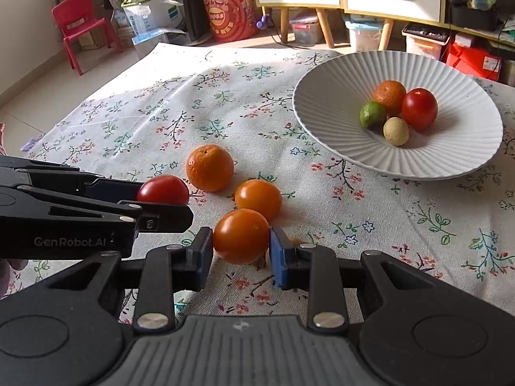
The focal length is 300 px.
- Is a gripper opening of 8 cm too small to fit around the orange fruit at (210,164)?
- No.
- Determine if the orange fruit at (210,164) sits right or left of the white ribbed plate at (466,133) in the picture.
- Left.
- Taking the red tomato at (167,189) as the fixed target, in which direction, right or left, must the white ribbed plate at (466,133) travel within the frame?
- Left.
